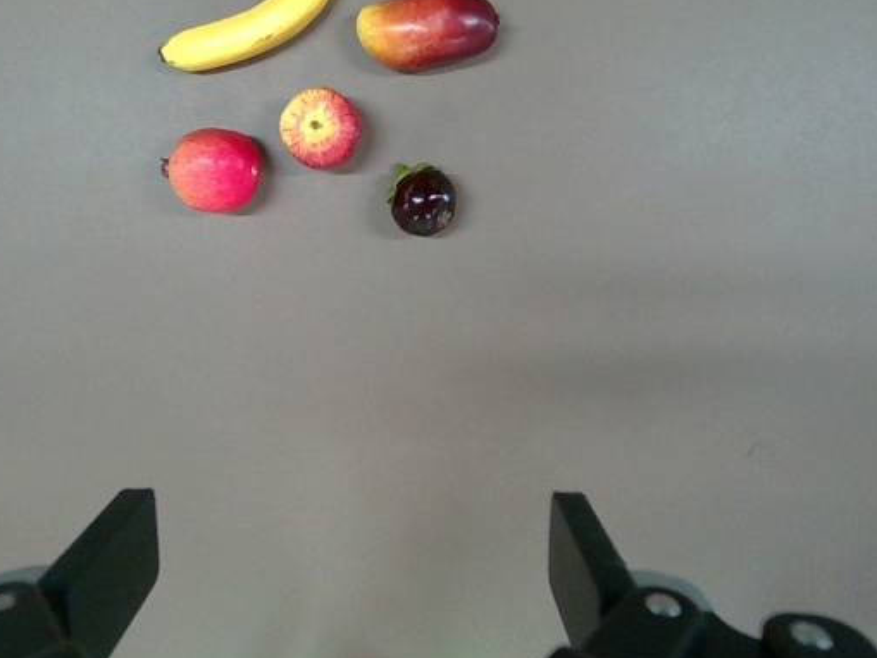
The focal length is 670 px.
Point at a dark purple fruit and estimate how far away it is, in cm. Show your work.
Pixel: (424, 200)
Opposite edges: (422, 166), (422, 236)
Size in pixels = 236 - 166 = 70 px
Real size ≈ 6.3 cm
Depth = focal length * real size / size in pixels = 670 * 6.3 / 70 = 60.3 cm
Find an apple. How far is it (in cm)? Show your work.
Pixel: (323, 128)
Opposite edges: (293, 99), (350, 156)
Size in pixels = sqrt((350 - 293)^2 + (156 - 99)^2) = 81 px
Real size ≈ 6.8 cm
Depth = focal length * real size / size in pixels = 670 * 6.8 / 81 = 56.2 cm
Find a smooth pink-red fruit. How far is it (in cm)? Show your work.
Pixel: (216, 169)
Opposite edges: (164, 170), (262, 170)
Size in pixels = 262 - 164 = 98 px
Real size ≈ 8.4 cm
Depth = focal length * real size / size in pixels = 670 * 8.4 / 98 = 57.4 cm
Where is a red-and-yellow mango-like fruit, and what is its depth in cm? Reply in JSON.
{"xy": [428, 28], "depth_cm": 55.9}
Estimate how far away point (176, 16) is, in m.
0.618
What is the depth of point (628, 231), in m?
0.631
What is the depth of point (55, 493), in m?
0.690
